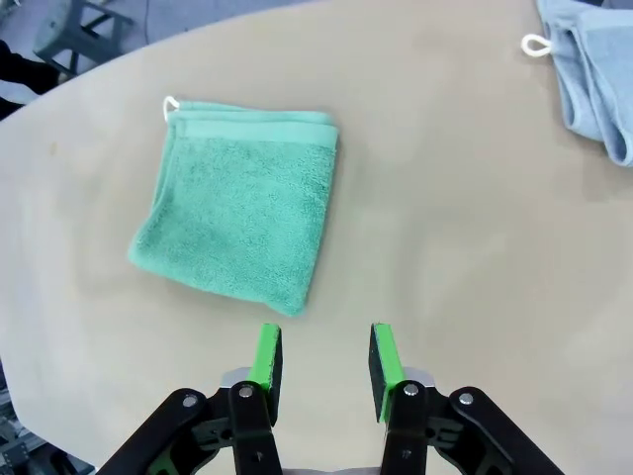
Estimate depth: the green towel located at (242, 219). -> Estimated at 13.2 inches.
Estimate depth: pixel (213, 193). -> Estimated at 13.4 inches.
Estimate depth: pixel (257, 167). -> Estimated at 12.8 inches.
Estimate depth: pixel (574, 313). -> Estimated at 10.6 inches.
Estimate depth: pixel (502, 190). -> Estimated at 11.1 inches.
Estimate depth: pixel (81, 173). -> Estimated at 15.4 inches.
